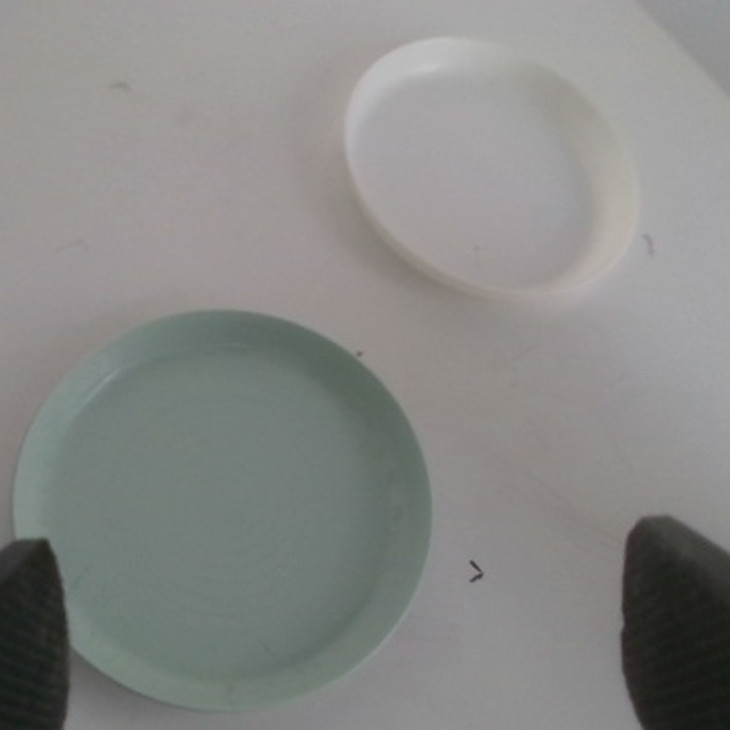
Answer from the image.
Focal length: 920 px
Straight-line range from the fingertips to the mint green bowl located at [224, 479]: 33.5 centimeters.
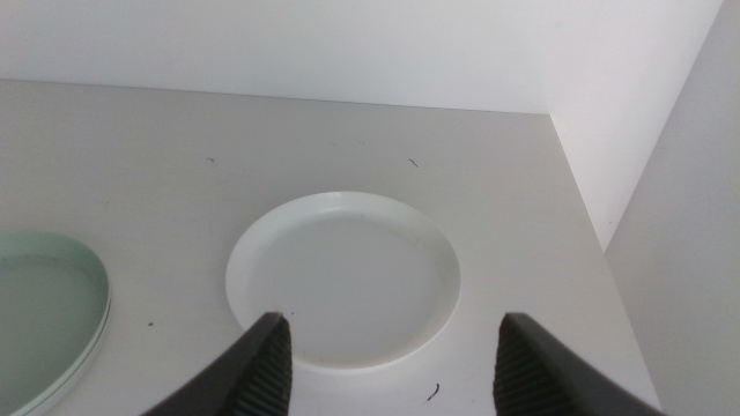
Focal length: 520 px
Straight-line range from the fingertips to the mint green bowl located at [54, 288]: 38.6 centimeters.
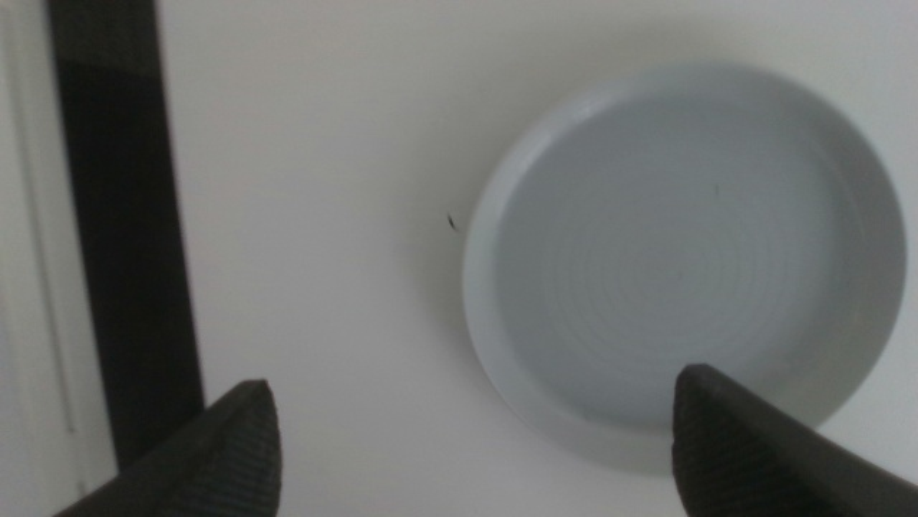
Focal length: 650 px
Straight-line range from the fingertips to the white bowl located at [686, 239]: 19.5 centimeters.
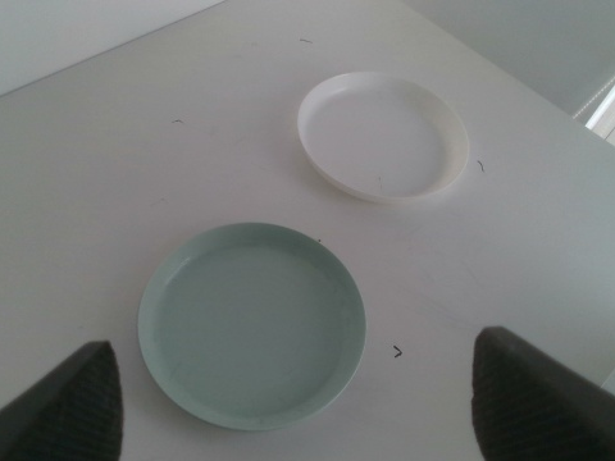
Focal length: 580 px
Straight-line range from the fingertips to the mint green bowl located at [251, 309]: 40.9 centimeters.
